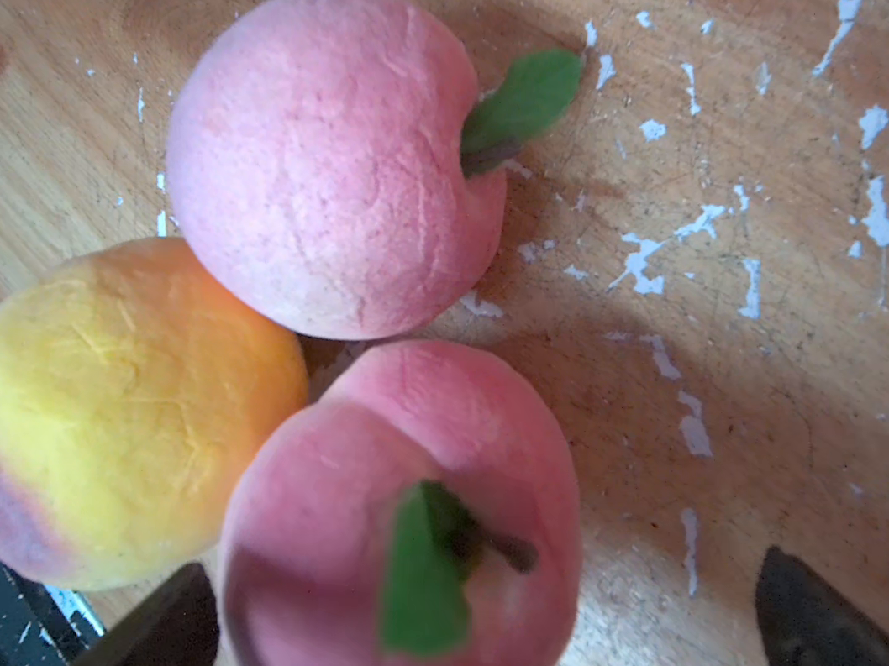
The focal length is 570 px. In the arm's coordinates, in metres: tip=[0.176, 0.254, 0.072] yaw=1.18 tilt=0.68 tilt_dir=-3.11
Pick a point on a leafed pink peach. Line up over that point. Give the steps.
Leafed pink peach: pixel (398, 561)
Spot straight below the gripper: (492, 590)
Error right in the picture ≈ -0.010 m
Error up in the picture ≈ 0.008 m
Picture right, in the arm's axes = (cos(yaw), sin(yaw)) = (cos(1.18), sin(1.18)) = (0.381, 0.925)
Picture up, in the arm's axes = (-sin(yaw), cos(yaw)) = (-0.925, 0.381)
Move = error right × picture right + error up × picture up = -0.010 × (0.381, 0.925) + 0.008 × (-0.925, 0.381) = (-0.011, -0.006) m
Goal = tip + move = (0.176, 0.254) + (-0.011, -0.006) = (0.165, 0.248) m
Distance to move = √((-0.011)² + (-0.006)²) = 0.013 m
Lined up to begin with (within 0.02 m)? 0.013 < 0.02, so yes
